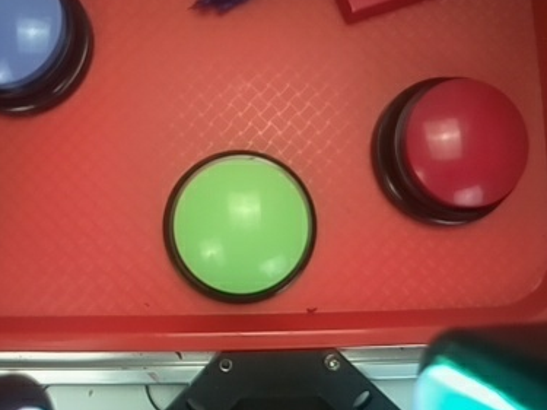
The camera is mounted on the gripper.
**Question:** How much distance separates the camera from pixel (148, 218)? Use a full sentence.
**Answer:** The z-distance from the camera to pixel (148, 218) is 0.278 m.

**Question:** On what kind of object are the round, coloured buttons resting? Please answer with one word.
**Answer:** Tray

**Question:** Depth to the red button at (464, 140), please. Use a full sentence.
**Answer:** The camera is separated from the red button at (464, 140) by 0.259 m.

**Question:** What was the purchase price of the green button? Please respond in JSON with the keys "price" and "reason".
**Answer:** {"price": null, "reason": "The price cannot be determined from the photo."}

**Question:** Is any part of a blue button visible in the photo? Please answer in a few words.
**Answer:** Yes, it is partly visible.

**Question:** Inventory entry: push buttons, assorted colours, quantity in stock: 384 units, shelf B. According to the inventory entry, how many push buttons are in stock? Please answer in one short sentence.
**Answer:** There are 384 units in stock.

